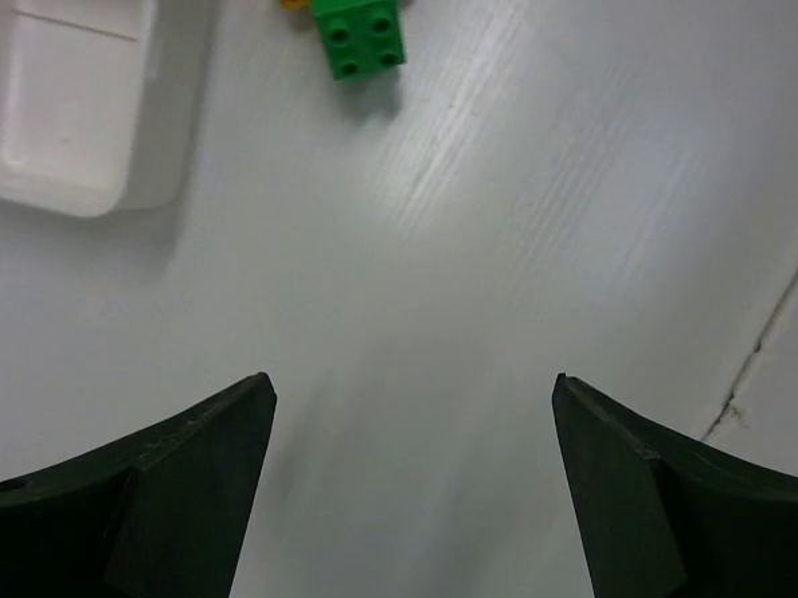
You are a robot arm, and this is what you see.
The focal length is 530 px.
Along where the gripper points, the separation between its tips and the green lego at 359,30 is 12.7 cm.
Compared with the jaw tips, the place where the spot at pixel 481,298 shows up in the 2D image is higher.
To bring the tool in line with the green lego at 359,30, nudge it left.
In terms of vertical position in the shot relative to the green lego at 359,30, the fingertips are further down.
